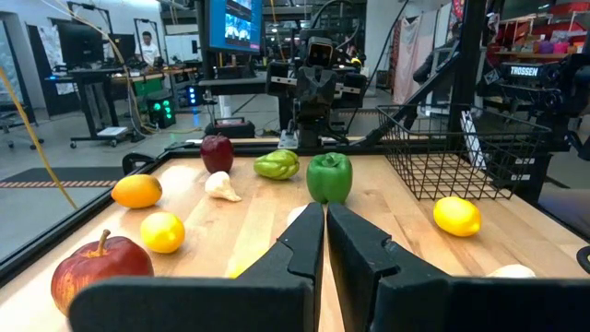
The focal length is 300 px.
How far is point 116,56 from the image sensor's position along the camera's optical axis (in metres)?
4.298

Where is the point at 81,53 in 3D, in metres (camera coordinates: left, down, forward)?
(2.837, -1.514, 3.882)

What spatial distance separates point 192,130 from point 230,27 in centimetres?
380.5

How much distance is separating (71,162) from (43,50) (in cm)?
214.4

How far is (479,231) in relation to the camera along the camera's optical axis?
0.424 meters

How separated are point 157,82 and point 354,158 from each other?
16.937 ft

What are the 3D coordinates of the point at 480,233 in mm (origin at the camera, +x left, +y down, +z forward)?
(-259, 91, 419)

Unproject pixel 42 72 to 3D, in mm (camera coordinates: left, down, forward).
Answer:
(3839, -1459, 4455)

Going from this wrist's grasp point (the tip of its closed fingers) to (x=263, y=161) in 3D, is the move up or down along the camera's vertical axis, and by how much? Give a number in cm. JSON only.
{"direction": "up", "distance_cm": 3.4}

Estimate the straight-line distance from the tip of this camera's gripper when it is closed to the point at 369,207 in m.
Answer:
0.409

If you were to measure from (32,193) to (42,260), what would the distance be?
3353 millimetres

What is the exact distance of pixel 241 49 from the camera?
154.4 cm

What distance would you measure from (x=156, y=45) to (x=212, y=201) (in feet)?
17.298

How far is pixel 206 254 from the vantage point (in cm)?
39.5

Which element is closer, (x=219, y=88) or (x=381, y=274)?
(x=381, y=274)

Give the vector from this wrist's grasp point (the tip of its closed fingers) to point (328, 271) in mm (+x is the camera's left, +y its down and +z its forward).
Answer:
(-27, 103, 247)

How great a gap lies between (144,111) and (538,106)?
5265mm

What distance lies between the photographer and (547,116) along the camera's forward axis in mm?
738

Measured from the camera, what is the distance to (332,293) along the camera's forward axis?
323 millimetres

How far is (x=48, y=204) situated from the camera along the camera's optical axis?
2639mm

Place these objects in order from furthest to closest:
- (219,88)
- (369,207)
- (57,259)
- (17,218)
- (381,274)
1. (17,218)
2. (219,88)
3. (369,207)
4. (57,259)
5. (381,274)

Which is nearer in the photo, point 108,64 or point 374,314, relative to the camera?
point 374,314

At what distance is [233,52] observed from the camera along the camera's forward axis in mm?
1467

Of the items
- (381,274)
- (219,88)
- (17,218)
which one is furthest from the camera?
(17,218)

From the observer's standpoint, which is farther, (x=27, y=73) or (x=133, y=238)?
(x=27, y=73)

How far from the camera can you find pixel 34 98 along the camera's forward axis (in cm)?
458.1

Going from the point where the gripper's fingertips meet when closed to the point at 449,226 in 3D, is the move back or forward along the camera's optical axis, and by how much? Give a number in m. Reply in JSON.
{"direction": "forward", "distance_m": 0.294}
